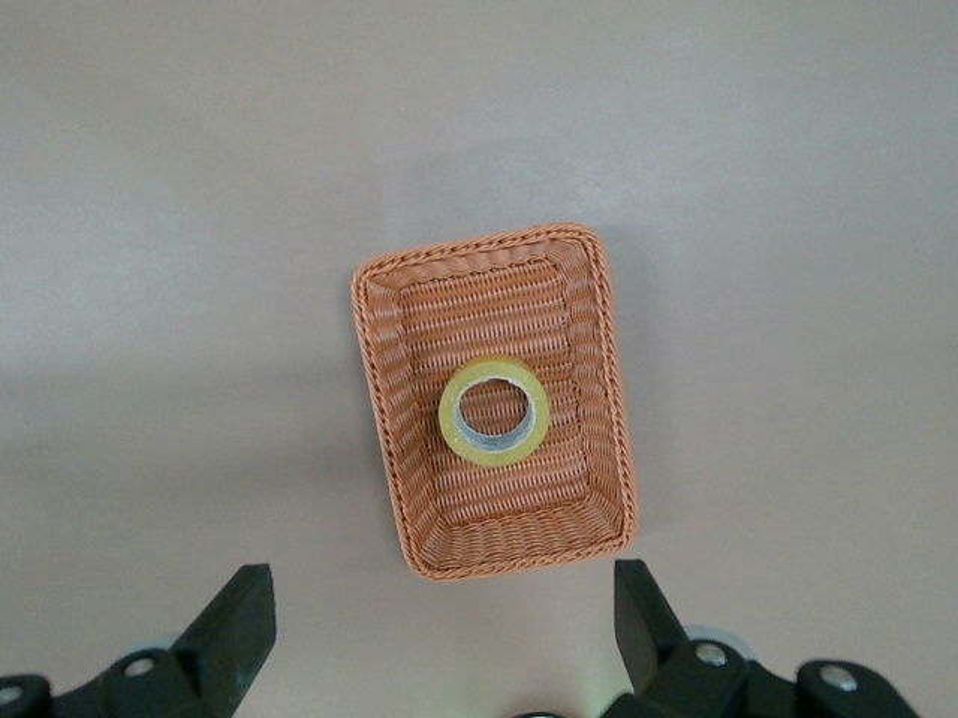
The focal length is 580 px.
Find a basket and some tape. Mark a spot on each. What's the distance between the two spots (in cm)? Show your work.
Basket: pixel (524, 295), depth ≈ 60.9 cm
Tape: pixel (487, 449), depth ≈ 59.4 cm
Difference across the image ≈ 16.4 cm
Depth difference = 60.9 - 59.4 = 1.5 cm
Straight-line distance = √(difference across the image² + depth difference²) = √(16.4² + 1.5²) = 16.5 cm
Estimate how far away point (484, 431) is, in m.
0.63
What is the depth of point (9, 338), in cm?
63.0
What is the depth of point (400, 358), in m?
0.60
